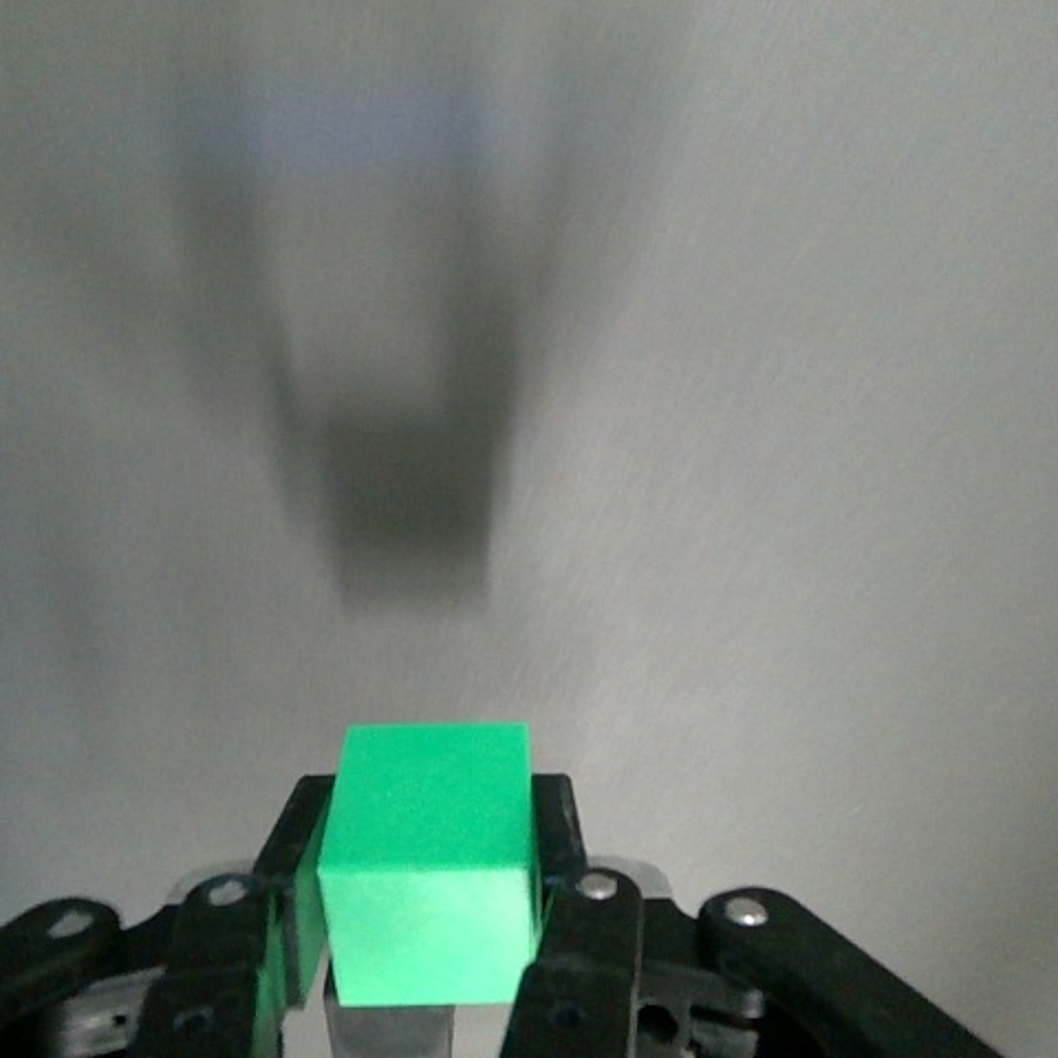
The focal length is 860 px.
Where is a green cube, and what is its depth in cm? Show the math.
Position in the image: (433, 862)
Edges: (422, 723), (433, 1005)
Apparent size = sqrt((433 - 422)^2 + (1005 - 723)^2) = 282 px
True size ≈ 4.8 cm
Depth = focal length * true size / apparent size = 860 * 4.8 / 282 = 14.6 cm
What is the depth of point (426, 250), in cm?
17.0
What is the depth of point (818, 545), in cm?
20.1
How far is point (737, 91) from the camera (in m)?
0.156
